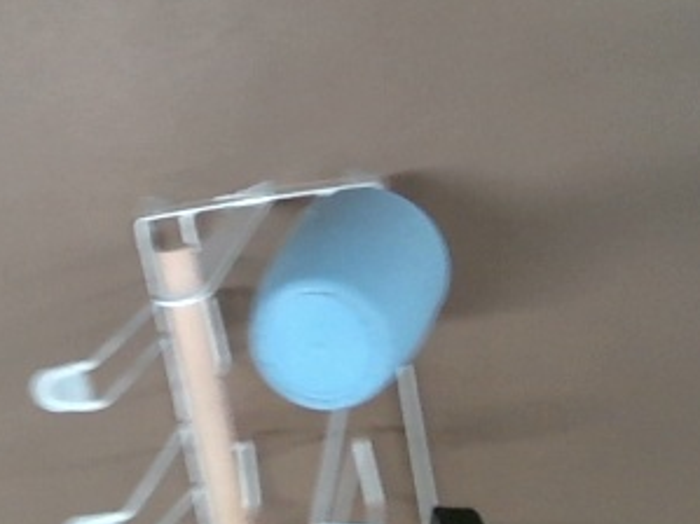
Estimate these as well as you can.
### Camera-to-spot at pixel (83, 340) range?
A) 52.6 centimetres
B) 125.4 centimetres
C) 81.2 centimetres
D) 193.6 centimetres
A) 52.6 centimetres

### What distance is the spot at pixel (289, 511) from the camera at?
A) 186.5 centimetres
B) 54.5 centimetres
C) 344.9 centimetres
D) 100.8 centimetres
B) 54.5 centimetres

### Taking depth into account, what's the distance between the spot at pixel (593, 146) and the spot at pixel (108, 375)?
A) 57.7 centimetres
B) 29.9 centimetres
B) 29.9 centimetres

